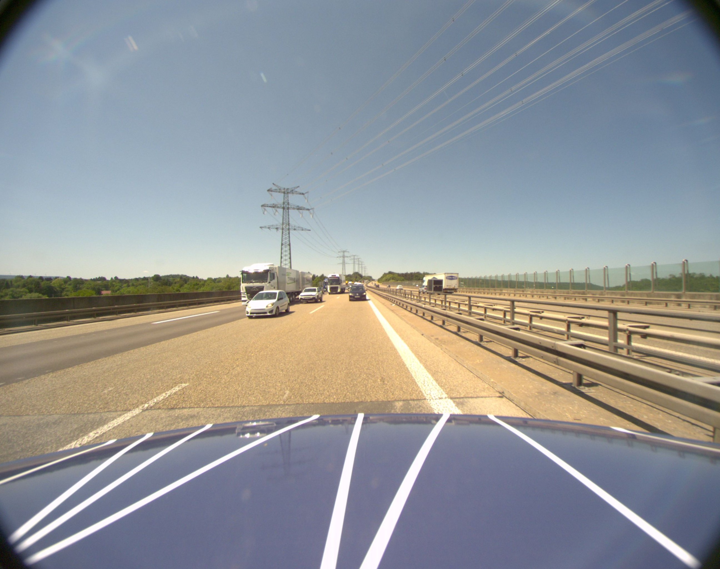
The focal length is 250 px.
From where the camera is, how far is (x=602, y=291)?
2547 centimetres

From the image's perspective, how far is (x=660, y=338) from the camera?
4531 mm

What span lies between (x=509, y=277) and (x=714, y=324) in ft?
102

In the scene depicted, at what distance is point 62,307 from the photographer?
1392 cm

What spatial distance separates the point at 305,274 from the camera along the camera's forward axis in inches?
1355

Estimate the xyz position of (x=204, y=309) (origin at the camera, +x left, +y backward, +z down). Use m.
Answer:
(14.08, -22.62, 1.93)

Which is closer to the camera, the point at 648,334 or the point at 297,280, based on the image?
the point at 648,334

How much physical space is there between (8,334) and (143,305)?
706 cm

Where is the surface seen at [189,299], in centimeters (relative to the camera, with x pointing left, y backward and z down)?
(1649, -2419, 115)

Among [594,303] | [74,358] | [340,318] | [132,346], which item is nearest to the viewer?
[74,358]

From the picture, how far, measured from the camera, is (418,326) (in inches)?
367

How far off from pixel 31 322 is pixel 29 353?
6.59 m

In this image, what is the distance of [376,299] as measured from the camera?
84.4 feet

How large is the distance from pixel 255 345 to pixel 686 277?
29986 millimetres

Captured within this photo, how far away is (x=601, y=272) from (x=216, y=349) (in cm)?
3366

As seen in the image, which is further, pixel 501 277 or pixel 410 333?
pixel 501 277

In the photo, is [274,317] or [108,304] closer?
[274,317]

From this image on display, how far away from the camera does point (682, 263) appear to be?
19.0 m

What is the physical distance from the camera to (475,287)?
2091 inches

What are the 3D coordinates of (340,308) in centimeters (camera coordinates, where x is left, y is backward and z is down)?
(147, -1833, 155)

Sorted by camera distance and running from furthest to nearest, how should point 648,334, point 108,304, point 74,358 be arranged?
1. point 108,304
2. point 74,358
3. point 648,334

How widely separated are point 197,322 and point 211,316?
3.43m

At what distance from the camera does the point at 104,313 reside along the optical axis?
15.0 meters
